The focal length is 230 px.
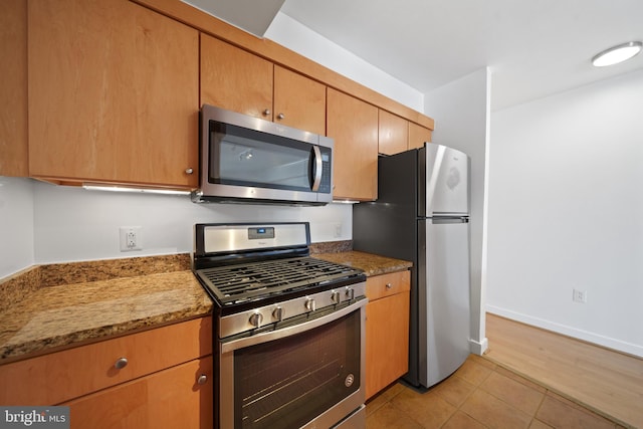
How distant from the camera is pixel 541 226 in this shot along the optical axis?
8.70 feet

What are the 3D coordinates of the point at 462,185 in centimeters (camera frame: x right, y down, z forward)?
(117, -24, 191)

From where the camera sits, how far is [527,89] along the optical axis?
2498 mm

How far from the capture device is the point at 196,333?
855 millimetres

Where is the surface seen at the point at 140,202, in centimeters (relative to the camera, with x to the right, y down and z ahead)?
(-98, -7, 125)

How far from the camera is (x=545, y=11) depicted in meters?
1.50

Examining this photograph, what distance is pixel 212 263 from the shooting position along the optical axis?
4.35 feet

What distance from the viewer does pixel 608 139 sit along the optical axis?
7.39 feet

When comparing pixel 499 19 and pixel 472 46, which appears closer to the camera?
pixel 499 19

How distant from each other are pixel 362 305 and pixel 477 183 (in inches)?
66.7

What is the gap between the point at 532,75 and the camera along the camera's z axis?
223cm

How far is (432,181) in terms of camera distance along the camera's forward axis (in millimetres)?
1660

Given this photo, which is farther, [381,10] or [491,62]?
[491,62]

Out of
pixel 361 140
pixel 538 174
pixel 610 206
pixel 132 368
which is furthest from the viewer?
pixel 538 174

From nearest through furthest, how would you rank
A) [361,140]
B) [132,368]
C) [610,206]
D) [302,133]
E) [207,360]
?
[132,368] → [207,360] → [302,133] → [361,140] → [610,206]

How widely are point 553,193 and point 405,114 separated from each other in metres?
2.00

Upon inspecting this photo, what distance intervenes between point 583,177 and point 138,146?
377 cm

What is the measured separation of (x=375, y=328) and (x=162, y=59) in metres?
1.84

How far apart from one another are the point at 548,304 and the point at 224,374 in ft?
11.2

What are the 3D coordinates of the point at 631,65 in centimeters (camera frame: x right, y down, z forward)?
(276, -132, 205)

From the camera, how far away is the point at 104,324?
71 centimetres

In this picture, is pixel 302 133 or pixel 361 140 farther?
pixel 361 140

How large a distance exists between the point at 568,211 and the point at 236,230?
3347mm
